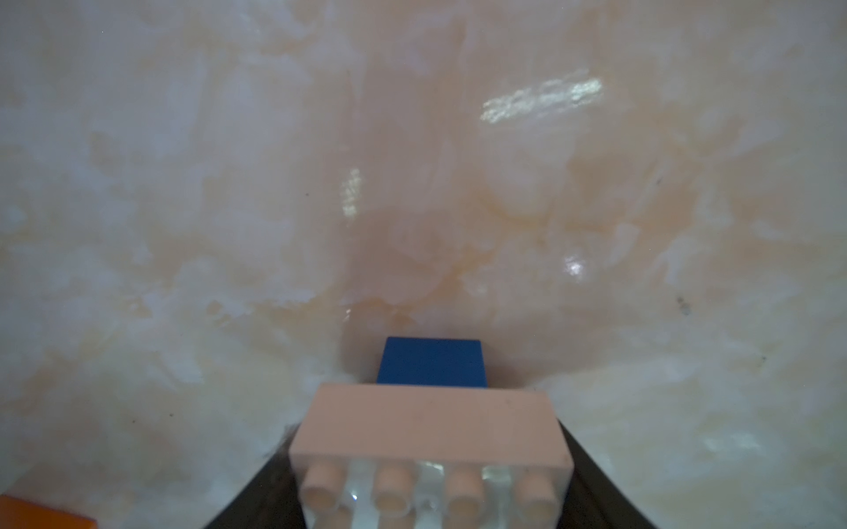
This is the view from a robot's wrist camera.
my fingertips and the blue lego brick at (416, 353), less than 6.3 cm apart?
yep
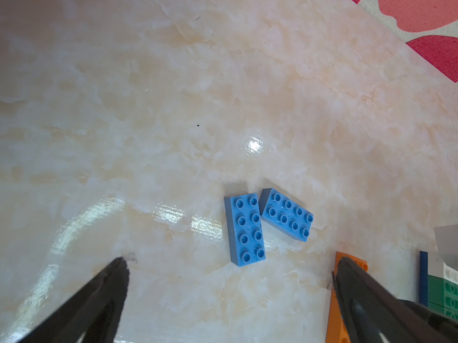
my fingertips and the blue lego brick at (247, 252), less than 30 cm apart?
yep
